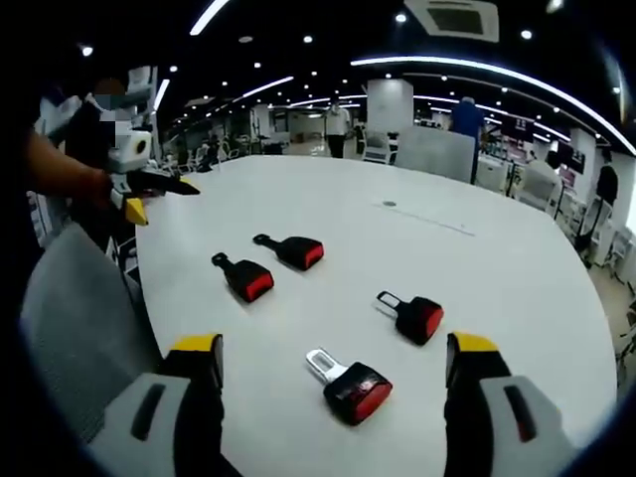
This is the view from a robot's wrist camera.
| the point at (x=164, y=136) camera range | 4210 millimeters |
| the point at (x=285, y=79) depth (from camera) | 4530 millimeters |
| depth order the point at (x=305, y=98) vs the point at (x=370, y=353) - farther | the point at (x=305, y=98) |
